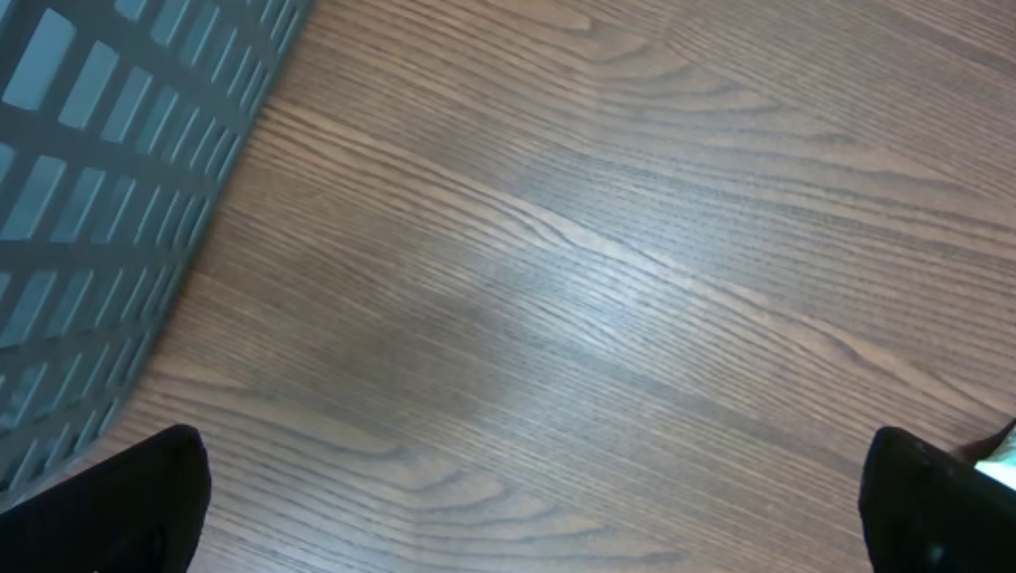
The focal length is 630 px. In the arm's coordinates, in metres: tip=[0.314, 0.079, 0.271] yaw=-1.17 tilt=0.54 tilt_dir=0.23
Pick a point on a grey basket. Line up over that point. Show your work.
Grey basket: at (110, 8)
Where the gripper would land: (474, 334)
Error right in the picture ≈ -0.114 m
Error up in the picture ≈ 0.107 m
Picture right, in the arm's axes = (cos(yaw), sin(yaw)) = (cos(-1.17), sin(-1.17)) = (0.390, -0.921)
Picture up, in the arm's axes = (-sin(yaw), cos(yaw)) = (0.921, 0.390)
Move = error right * picture right + error up * picture up = -0.114 * (0.390, -0.921) + 0.107 * (0.921, 0.390) = (0.054, 0.147) m
Target = tip + move = (0.314, 0.079) + (0.054, 0.147) = (0.368, 0.226) m
Distance to move = sqrt(0.054^2 + 0.147^2) = 0.157 m
Lined up before the move (within 0.02 m)? 0.157 >= 0.02, so no
